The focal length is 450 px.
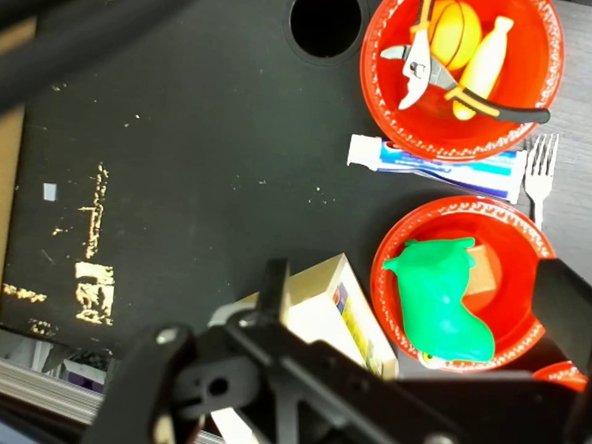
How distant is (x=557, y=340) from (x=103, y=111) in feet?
1.658

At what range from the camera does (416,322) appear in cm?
39.6

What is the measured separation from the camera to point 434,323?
38.2cm

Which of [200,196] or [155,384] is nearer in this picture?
[155,384]

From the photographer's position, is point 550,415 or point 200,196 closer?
point 550,415

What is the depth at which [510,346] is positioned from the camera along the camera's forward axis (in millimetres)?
426

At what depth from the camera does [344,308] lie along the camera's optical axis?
39.5 cm

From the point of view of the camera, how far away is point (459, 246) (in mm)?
387

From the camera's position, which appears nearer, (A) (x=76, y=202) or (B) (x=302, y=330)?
(B) (x=302, y=330)

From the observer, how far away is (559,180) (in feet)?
1.428

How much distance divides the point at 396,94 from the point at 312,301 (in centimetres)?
20.8

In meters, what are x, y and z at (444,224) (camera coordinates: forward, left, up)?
(0.429, -0.144, -0.003)

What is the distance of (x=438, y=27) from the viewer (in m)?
0.383

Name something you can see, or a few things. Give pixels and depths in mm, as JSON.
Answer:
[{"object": "green toy", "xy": [435, 303], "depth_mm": 372}, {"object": "toothpaste tube", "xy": [450, 166], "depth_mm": 425}, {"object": "pliers", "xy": [417, 66], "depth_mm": 394}, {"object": "ball", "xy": [452, 37], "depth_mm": 381}, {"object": "yellow banana", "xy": [483, 65], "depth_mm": 392}, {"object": "round red bowl", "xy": [522, 49], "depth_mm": 399}]

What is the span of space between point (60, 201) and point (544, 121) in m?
0.517

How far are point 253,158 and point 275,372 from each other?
40.9cm

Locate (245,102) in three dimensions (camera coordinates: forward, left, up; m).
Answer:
(0.482, 0.053, 0.126)

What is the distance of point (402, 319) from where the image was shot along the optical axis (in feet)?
1.437
